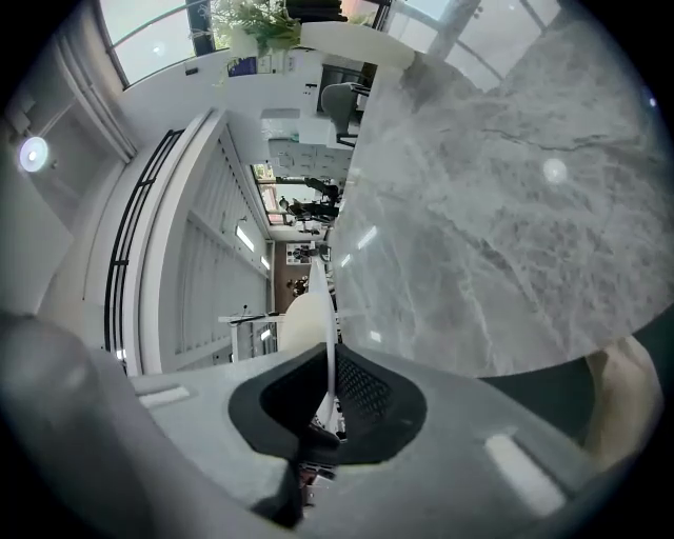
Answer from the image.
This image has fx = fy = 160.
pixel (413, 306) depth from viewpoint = 0.26 m.
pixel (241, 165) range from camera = 3.11 m.
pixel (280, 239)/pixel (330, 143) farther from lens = Pixel (280, 239).
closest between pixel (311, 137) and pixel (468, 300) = Pixel (468, 300).
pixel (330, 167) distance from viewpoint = 3.02 m.
